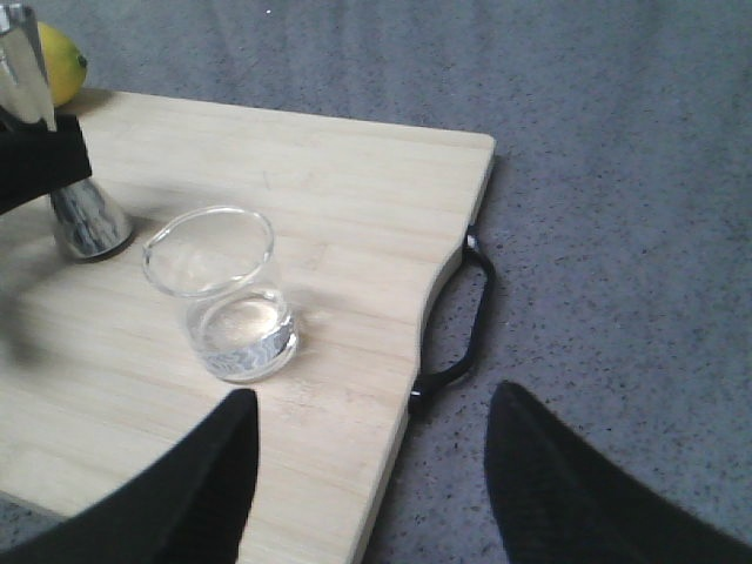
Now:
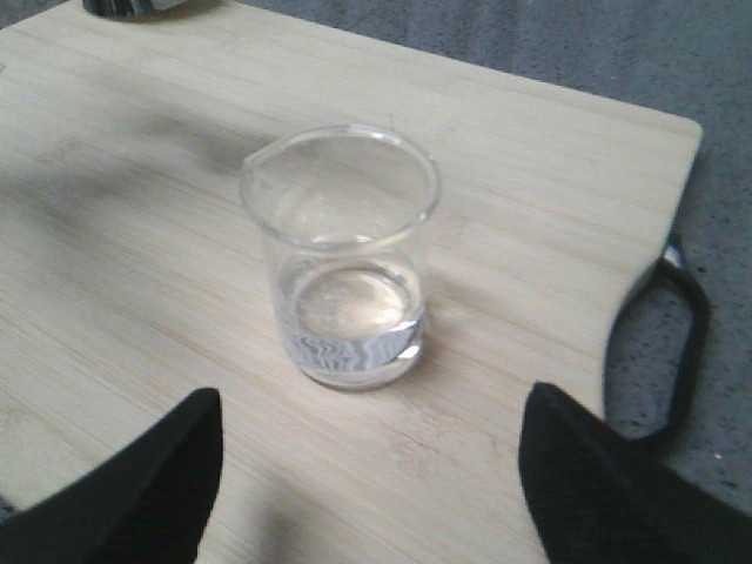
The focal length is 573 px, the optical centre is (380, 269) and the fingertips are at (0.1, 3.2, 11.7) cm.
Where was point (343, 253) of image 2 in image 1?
[225, 292]
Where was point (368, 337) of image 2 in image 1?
[257, 343]
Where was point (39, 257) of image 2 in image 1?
[10, 338]
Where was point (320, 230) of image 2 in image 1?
[205, 280]
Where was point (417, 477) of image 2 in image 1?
[300, 425]
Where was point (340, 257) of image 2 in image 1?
[226, 295]
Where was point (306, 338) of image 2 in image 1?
[215, 355]
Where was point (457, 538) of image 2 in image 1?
[327, 454]
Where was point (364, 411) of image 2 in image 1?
[262, 393]
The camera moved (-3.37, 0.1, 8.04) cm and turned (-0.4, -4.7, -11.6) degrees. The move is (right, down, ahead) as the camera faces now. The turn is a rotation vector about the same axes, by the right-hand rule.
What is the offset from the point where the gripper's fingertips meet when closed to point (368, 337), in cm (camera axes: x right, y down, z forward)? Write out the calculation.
Match in image 1: (257, 343)
Lens distortion: small
Corrected for the turn = (257, 343) rotated by (0.4, 4.7, 11.6) degrees = (293, 317)
Disparity in x = 293 - 368 = -75 px
Pixels from centre = 293 - 380 = -87 px
Depth = (focal length * move right - pixels from centre * move ahead) / disparity = (573 * (-3.37) - (-87) * 8.04) / (-75) = (-1931.01 - (-699.48)) / (-75) = -1231.53 / (-75) = 16.4 cm
Right of the camera = (x - centre x) * depth / focal length = (368 - 380) * 16.4 / 573 = -0.3 cm
Down from the camera = (y - centre y) * depth / focal length = (337 - 269) * 16.4 / 573 = 1.9 cm
From the fingertips = (right, down, depth) - fingertips = (-0.3, 1.9, 16.4) - (0.1, 3.2, 11.7) = (-0.4, -1.3, 4.7) cm
Between the fingers? no
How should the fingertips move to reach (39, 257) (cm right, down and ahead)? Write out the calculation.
Match in image 1: (10, 338)
Lens distortion: small
Corrected for the turn = (10, 338) rotated by (0.4, 4.7, 11.6) degrees = (68, 263)
Disparity in x = 68 - 39 = 29 px
Pixels from centre = 68 - 380 = -312 px
Depth = (focal length * move right - pixels from centre * move ahead) / disparity = (573 * (-3.37) - (-312) * 8.04) / 29 = (-1931.01 - (-2508.48)) / 29 = 577.47 / 29 = 19.9 cm
Right of the camera ~ -11.6 cm
Down from the camera ~ -0.4 cm
From the fingertips = (right, down, depth) - fingertips = (-11.6, -0.4, 19.9) - (0.1, 3.2, 11.7) = (-11.7, -3.6, 8.2) cm
Between the fingers? no
